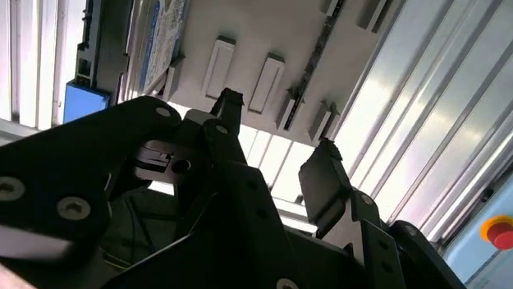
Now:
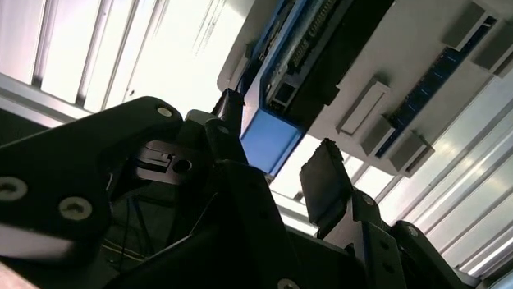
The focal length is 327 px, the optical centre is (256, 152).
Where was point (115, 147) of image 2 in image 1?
on the gripper
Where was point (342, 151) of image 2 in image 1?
[263, 131]
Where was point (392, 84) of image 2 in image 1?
[287, 60]
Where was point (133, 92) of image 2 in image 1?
[59, 103]
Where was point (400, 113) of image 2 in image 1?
[301, 85]
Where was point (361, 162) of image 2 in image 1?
[285, 140]
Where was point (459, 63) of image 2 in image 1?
[333, 27]
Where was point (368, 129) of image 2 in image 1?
[278, 105]
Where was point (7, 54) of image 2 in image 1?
out of view
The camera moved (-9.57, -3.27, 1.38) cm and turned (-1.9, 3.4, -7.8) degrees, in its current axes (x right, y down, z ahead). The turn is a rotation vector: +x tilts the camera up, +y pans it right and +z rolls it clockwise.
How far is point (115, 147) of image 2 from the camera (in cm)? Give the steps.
Same point in image 1: it moves with the camera, so can't triangulate
Estimated depth ≈ 8.1 cm
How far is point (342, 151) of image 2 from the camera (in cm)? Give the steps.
Same point in image 1: (263, 131)
Lens distortion: small
Without the rotation = (263, 131) rotated by (1.9, -3.4, 7.8) degrees = (247, 120)
Disparity in x = 247 - 342 = -95 px
Pixels from centre = 247 - 256 = -9 px
Depth = (focal length * move right - pixels from centre * move ahead) / disparity = (327 * (-9.57) - (-9) * 1.38) / (-95) = (-3129.39 - (-12.42)) / (-95) = -3116.97 / (-95) = 32.8 cm
